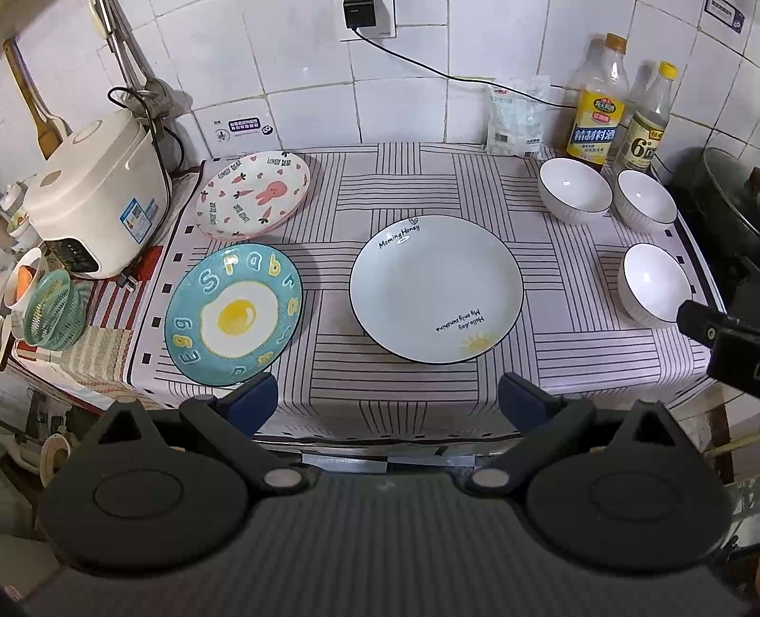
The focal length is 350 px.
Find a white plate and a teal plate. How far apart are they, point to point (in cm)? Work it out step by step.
White plate: at (436, 288), depth ≈ 40.4 cm
Teal plate: at (233, 311), depth ≈ 41.5 cm
Difference across the image ≈ 25.3 cm
Depth difference = 41.5 - 40.4 = 1.1 cm
Distance = √(difference across the image² + depth difference²) = √(25.3² + 1.1²) = 25.3 cm
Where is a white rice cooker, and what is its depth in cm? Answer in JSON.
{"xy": [96, 202], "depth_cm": 34.0}
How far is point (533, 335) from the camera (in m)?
0.37
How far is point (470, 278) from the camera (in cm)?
40.3
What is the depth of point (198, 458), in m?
0.06
